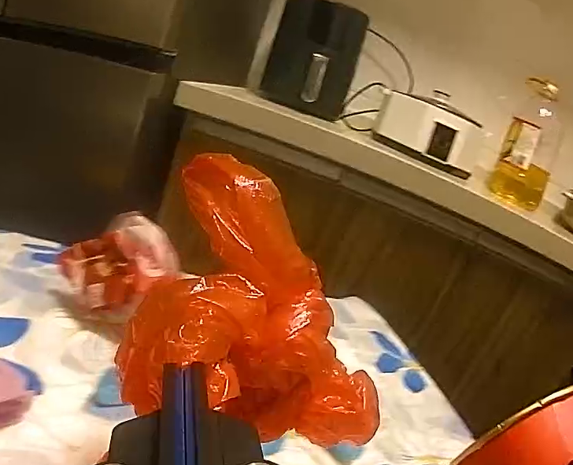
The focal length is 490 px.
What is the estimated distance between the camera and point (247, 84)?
4.543ft

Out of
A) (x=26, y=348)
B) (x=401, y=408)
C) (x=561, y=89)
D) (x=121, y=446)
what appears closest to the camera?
(x=121, y=446)

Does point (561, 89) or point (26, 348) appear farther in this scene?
point (561, 89)

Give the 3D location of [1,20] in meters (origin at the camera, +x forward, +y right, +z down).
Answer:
(0.770, -0.531, -0.431)

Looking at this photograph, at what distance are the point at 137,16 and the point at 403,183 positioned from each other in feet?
1.820

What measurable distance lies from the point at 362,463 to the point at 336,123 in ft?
3.525

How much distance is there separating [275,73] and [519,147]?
65.6cm

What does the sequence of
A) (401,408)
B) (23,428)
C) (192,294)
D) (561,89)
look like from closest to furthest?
(192,294) < (23,428) < (401,408) < (561,89)

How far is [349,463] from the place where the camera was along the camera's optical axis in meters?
0.299

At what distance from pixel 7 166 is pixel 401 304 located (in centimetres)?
83.5

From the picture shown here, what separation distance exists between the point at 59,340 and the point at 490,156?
1.365 metres

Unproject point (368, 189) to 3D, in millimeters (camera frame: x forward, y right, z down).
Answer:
(909, 156, -81)

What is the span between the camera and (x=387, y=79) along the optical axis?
135.9cm

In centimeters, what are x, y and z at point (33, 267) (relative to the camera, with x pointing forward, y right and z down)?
(37.2, -21.3, 2.8)

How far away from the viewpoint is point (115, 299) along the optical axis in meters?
0.318

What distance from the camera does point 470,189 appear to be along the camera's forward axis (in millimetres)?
884

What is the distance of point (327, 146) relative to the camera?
88.7cm

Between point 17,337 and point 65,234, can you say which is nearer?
point 17,337

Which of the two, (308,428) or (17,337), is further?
(17,337)

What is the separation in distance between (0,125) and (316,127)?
0.613 m

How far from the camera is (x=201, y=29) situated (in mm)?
899

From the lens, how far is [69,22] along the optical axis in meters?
0.757

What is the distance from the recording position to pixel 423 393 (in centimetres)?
45.8
